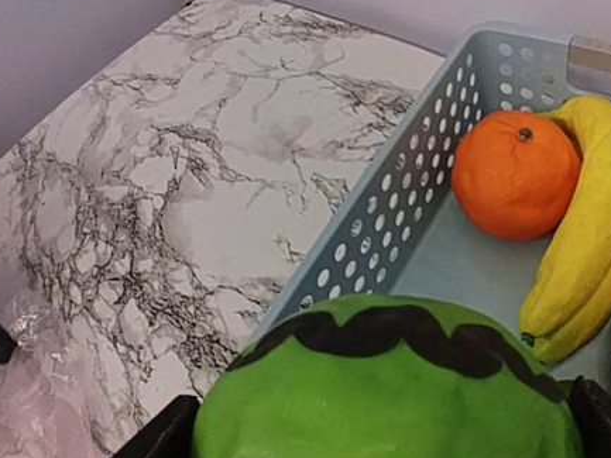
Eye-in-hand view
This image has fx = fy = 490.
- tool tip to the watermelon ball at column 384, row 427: 3.8 cm
